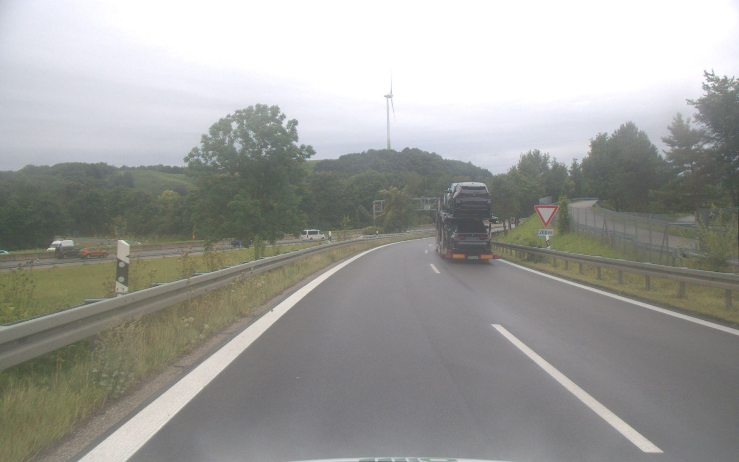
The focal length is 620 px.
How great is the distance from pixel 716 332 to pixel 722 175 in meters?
40.0

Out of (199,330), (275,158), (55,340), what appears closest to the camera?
(55,340)

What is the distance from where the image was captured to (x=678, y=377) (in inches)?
266

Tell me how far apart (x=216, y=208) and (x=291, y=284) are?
39.1 m

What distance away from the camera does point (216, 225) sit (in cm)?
5686

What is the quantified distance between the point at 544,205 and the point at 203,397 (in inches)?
1049

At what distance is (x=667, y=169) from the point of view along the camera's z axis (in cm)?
6035

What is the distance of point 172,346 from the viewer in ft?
24.7

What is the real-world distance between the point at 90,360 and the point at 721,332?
9.28 meters

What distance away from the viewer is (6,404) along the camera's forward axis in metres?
4.64

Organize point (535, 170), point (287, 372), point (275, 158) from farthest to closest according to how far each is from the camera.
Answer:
point (275, 158), point (535, 170), point (287, 372)

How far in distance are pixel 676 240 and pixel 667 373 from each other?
1673 centimetres

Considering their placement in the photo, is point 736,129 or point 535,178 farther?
point 736,129

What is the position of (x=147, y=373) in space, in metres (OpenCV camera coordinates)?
(-2.29, 1.40, 6.23)

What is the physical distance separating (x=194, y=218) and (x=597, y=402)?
48.1m

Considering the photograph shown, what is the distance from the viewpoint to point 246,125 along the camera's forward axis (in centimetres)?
4969

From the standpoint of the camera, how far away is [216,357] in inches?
289

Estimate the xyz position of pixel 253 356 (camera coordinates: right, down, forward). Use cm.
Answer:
(-147, 148, 747)

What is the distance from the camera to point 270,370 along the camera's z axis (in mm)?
6704

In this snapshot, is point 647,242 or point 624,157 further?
point 624,157

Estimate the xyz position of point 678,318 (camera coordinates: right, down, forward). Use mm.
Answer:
(5685, 1624, 11659)

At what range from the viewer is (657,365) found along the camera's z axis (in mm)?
7376

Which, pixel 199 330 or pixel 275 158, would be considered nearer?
pixel 199 330
